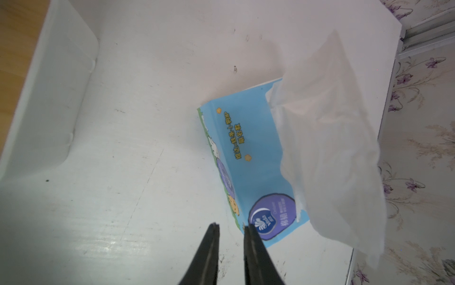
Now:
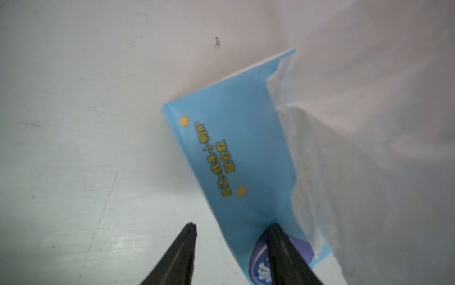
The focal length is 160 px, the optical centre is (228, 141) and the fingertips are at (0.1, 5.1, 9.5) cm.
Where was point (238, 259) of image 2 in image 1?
[242, 209]
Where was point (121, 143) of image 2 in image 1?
[168, 129]
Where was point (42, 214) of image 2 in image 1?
[116, 169]
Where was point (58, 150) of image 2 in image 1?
[131, 129]
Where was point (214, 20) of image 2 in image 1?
[234, 55]
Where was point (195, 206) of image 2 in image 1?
[209, 177]
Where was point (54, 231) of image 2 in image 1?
[120, 183]
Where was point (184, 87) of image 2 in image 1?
[211, 96]
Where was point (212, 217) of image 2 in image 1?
[220, 180]
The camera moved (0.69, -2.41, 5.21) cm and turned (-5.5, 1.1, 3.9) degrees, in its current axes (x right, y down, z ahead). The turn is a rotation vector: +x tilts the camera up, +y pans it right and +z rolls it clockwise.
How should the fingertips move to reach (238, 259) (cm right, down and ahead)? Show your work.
Match in image 1: (242, 209)
Lens distortion: small
With the camera's turn undone = (242, 209) rotated by (5.5, -1.1, -3.9) degrees = (242, 190)
Shift in y = 190 - 259 = -69 px
Pixels from centre = 190 - 141 = 49 px
Depth = (focal length * move down - pixels from centre * move ahead) / shift = (160 * (-2.41) - 49 * 5.21) / (-69) = (-385.6 - 255.29) / (-69) = -640.89 / (-69) = 9.3 cm
Right of the camera: about 0.6 cm
Down from the camera: about 6.4 cm
From the fingertips = (right, down, depth) - fingertips = (0.6, 6.4, 9.3) - (0.1, 5.1, 9.5) = (0.5, 1.3, -0.2) cm
Is that point where the fingertips would close? maybe
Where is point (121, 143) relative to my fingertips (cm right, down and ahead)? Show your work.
Match in image 1: (168, 129)
Lens distortion: small
With the camera's turn undone = (168, 129) rotated by (5.5, -1.1, -3.9) degrees = (163, 118)
Shift in x = 163 - 121 = 42 px
Pixels from centre = 163 - 228 = -65 px
Depth = (focal length * move right - pixels from centre * move ahead) / shift = (160 * 0.69 - (-65) * 5.21) / 42 = (110.4 - (-338.65)) / 42 = 449.05 / 42 = 10.7 cm
Right of the camera = (x - centre x) * depth / focal length = (121 - 228) * 10.7 / 160 = -7.2 cm
Down from the camera = (y - centre y) * depth / focal length = (143 - 141) * 10.7 / 160 = 0.1 cm
From the fingertips = (right, down, depth) - fingertips = (-7.2, 0.1, 10.7) - (0.1, 5.1, 9.5) = (-7.3, -5.0, 1.2) cm
Is that point where the fingertips would close? no
